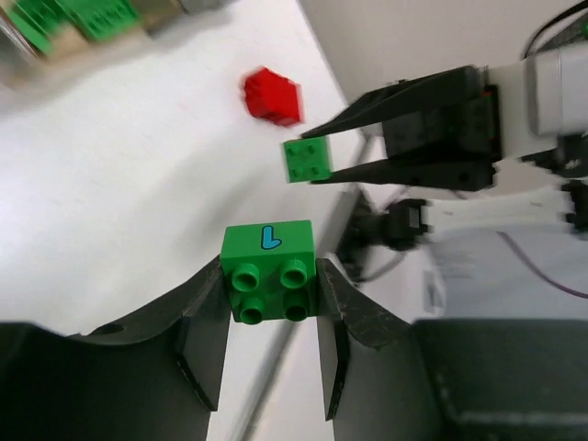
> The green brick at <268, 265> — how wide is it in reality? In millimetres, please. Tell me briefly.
The green brick at <268, 265> is roughly 31 millimetres across.
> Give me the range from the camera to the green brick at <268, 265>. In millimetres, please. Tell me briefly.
From the lens, the green brick at <268, 265> is about 121 millimetres away.
